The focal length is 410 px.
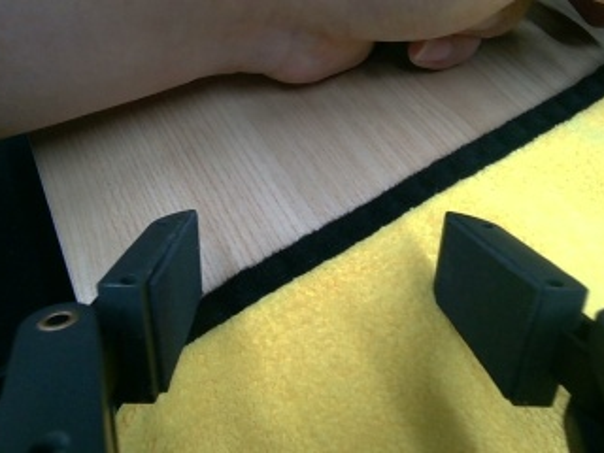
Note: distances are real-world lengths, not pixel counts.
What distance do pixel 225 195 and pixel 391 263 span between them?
0.171ft

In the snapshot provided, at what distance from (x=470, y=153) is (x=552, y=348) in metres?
0.076

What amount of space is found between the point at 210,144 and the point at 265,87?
0.030 meters

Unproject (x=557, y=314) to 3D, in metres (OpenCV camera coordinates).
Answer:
(0.040, 0.014, 0.065)

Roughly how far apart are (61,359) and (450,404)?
83 millimetres

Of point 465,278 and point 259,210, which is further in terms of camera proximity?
point 259,210

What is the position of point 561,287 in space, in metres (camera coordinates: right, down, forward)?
(0.040, 0.009, 0.064)

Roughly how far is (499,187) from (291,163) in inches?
2.46

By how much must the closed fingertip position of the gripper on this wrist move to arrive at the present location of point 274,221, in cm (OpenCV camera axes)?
(-1.2, -0.8, 0.6)

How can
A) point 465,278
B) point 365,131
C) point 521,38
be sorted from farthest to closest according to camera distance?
point 521,38, point 365,131, point 465,278

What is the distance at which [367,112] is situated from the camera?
0.140 metres

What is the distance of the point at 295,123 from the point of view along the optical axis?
0.449ft

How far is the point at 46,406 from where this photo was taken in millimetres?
48

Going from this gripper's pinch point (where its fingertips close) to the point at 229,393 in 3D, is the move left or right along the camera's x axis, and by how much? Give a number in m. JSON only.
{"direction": "left", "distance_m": 0.021}

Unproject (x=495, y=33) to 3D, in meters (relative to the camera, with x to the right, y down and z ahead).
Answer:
(0.064, -0.064, 0.138)

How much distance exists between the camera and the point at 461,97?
0.144 meters

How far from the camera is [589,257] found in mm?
114

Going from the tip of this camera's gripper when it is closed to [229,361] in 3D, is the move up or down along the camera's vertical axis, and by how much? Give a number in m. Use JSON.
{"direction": "down", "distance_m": 0.026}

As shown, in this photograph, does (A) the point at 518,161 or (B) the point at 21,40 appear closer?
(B) the point at 21,40

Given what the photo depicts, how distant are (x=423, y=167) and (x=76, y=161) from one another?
0.361 feet

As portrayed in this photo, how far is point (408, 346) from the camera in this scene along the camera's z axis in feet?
0.337

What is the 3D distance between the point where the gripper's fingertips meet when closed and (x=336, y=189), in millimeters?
22

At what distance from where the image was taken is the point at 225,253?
0.373ft

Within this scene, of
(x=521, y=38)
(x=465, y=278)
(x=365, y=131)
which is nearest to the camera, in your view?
(x=465, y=278)

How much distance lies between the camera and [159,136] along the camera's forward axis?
5.24 inches

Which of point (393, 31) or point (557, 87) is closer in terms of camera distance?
point (393, 31)

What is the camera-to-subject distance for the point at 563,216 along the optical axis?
12.0 cm
